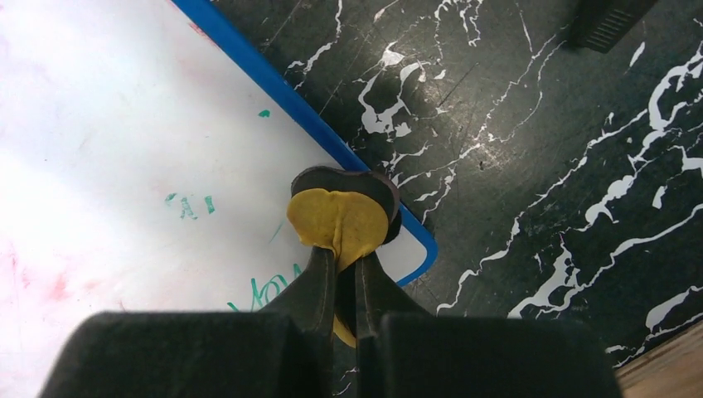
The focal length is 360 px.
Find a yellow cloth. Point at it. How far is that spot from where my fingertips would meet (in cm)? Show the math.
Where the fingertips would meet: at (333, 245), depth ≈ 14.9 cm
Yellow cloth: at (337, 219), depth ≈ 11.6 cm
Forward = object depth - fingertip depth = 11.6 - 14.9 = -3.3 cm
Right of the fingertips ≈ 0.3 cm
Down from the fingertips ≈ -1.2 cm
Distance = sqrt(forward^2 + right^2 + down^2) = sqrt((-3.3)^2 + 0.3^2 + (-1.2)^2) = 3.5 cm
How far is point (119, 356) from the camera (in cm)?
3.2
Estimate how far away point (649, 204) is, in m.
0.176
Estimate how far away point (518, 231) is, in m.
0.186
